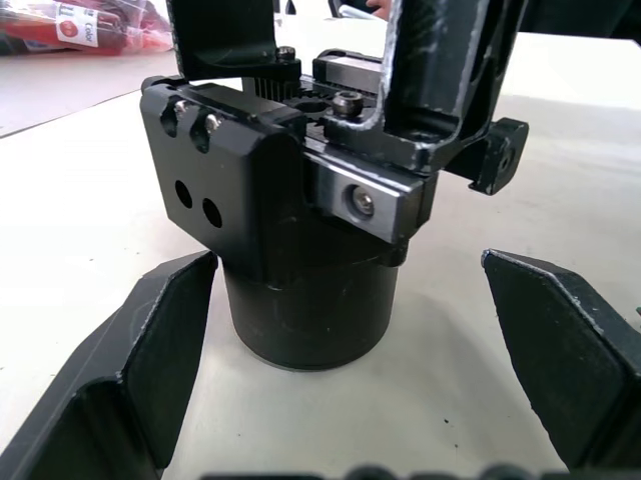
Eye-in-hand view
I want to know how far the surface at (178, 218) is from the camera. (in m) Depth: 0.087 metres.
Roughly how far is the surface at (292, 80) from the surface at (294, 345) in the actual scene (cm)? Around 6.4 centimetres, point to point.
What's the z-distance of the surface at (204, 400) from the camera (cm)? The surface at (204, 400) sits about 9.5 centimetres away.
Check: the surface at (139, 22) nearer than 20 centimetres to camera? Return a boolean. False
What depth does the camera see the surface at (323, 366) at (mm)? 102 millimetres, roughly.
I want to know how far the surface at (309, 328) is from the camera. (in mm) Close to 94 millimetres.
